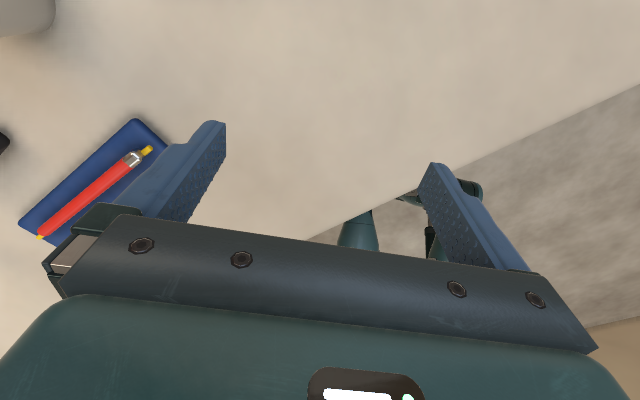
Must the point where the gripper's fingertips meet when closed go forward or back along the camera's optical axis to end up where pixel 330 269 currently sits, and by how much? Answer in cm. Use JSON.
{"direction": "back", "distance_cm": 8.9}

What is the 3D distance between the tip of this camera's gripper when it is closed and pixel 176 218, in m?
0.083

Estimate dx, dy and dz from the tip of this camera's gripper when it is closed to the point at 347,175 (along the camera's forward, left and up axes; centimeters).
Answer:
(16.7, -2.7, 0.6)

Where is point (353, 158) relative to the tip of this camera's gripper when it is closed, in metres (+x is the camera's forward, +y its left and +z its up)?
(0.153, -0.033, 0.023)

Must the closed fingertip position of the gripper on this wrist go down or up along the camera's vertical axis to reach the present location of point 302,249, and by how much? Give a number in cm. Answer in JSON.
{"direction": "down", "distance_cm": 3.5}

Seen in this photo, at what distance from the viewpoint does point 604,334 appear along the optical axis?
197.8cm

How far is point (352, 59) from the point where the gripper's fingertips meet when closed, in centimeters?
14.0

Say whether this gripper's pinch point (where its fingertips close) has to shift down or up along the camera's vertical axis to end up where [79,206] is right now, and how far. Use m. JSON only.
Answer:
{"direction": "down", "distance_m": 0.030}

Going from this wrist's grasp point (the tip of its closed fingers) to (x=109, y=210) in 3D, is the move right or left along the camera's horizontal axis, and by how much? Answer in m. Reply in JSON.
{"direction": "left", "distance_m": 0.062}

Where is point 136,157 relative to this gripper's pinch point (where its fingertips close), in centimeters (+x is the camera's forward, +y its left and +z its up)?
(12.8, 19.1, 2.0)

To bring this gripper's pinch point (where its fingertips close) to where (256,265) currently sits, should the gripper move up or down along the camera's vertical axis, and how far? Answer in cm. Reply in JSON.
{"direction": "down", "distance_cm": 3.7}

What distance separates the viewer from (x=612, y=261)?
5.245ft

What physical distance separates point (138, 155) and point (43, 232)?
19.6 centimetres

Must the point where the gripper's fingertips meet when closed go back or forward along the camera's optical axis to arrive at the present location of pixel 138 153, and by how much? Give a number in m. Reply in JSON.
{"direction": "forward", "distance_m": 0.129}

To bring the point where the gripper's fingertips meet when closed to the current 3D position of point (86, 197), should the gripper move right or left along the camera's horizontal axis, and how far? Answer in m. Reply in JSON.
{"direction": "left", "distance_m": 0.269}

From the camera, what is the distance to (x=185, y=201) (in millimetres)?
103

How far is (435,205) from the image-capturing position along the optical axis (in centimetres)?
13.7

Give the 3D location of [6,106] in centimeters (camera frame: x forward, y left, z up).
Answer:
(27.4, 31.4, 9.4)
